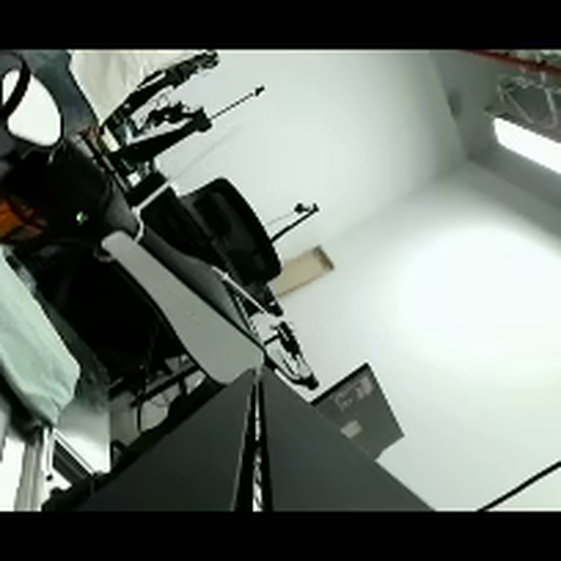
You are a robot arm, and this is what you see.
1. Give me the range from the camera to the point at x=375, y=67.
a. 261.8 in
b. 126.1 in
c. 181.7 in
c
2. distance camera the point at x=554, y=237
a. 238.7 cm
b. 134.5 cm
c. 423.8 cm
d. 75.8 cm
c
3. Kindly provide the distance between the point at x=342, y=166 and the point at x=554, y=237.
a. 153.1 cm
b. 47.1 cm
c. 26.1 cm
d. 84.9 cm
a
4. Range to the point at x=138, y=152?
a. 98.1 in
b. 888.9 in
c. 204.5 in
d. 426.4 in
a
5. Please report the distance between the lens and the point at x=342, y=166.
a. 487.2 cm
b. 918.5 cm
a
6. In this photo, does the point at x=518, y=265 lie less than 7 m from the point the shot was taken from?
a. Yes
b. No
a
